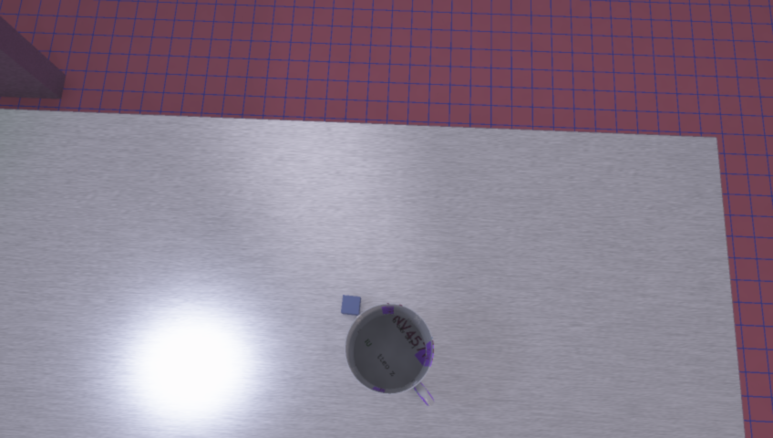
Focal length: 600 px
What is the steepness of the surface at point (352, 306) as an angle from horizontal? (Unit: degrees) approximately 0°
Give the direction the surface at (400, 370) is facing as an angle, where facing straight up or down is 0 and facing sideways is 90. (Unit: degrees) approximately 0°
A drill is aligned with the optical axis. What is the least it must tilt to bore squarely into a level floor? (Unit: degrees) approximately 14°
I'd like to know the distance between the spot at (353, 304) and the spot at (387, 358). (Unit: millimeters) approximately 79 mm
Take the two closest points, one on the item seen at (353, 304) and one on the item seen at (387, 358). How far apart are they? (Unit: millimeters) approximately 13 mm
